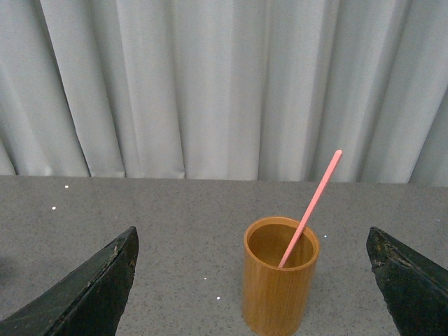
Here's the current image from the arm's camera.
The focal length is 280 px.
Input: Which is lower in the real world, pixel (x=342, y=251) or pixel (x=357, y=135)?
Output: It's pixel (x=342, y=251).
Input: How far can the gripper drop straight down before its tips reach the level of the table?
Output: The tips are 0.28 m up.
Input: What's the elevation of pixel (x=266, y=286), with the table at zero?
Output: Its height is 0.10 m.
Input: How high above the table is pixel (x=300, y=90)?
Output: It's 0.20 m up.
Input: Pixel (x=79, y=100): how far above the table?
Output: It's 0.19 m up.
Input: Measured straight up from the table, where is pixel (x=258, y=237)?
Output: It's 0.11 m up.
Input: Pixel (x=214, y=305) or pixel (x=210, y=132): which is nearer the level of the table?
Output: It's pixel (x=214, y=305).
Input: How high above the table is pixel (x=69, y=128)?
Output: Its height is 0.12 m.
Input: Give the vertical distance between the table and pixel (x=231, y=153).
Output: It's 0.07 m up.
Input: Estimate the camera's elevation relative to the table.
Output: It's 0.36 m up.
